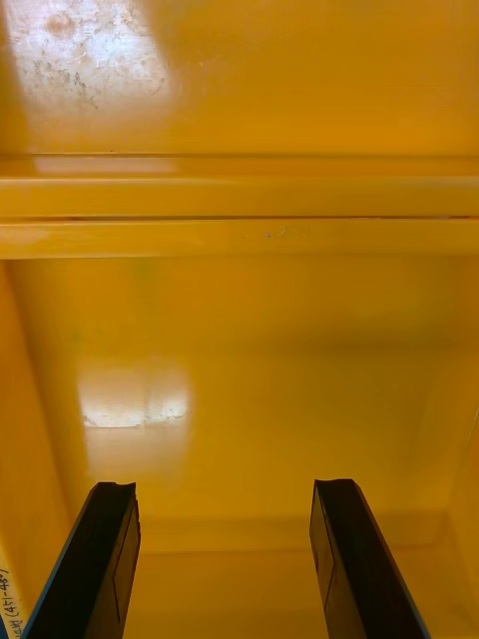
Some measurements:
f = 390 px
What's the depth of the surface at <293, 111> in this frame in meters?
0.194m
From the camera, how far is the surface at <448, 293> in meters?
0.236m
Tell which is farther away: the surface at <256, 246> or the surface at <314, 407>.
The surface at <314, 407>
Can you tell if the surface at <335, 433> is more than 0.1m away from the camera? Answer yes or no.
Yes
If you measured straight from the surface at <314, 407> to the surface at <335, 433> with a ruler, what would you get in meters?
0.028m
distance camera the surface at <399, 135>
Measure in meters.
0.199m
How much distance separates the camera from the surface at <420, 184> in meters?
0.147m
